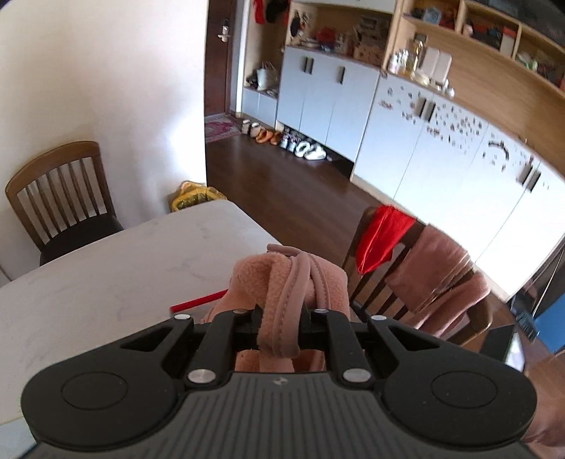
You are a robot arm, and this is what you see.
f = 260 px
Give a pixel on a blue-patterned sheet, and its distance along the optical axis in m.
I don't see the blue-patterned sheet anywhere in the frame.
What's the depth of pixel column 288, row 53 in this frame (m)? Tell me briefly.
The depth is 2.05 m.
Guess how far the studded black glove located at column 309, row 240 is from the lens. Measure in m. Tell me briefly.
I don't see a studded black glove.
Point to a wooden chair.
column 60, row 198
